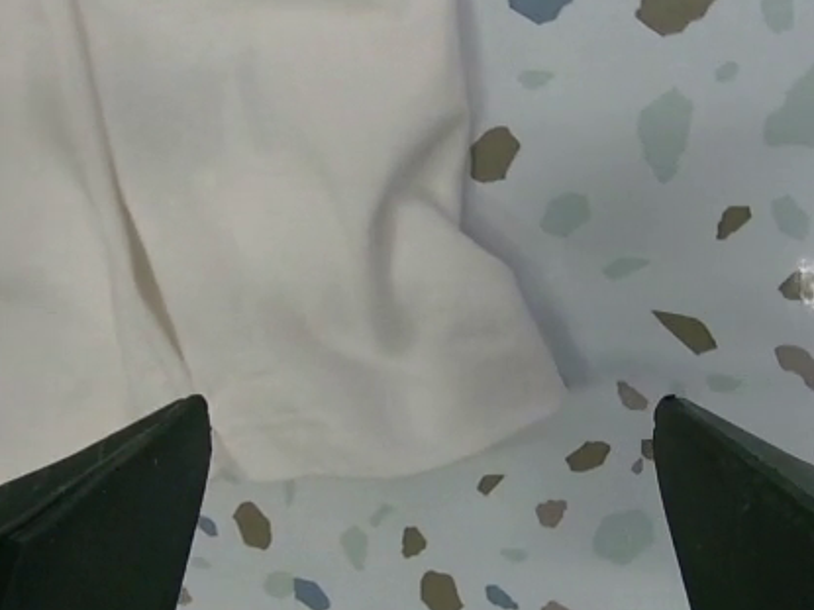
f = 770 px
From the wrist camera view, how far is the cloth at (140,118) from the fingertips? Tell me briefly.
About 149 millimetres from the cloth at (140,118).
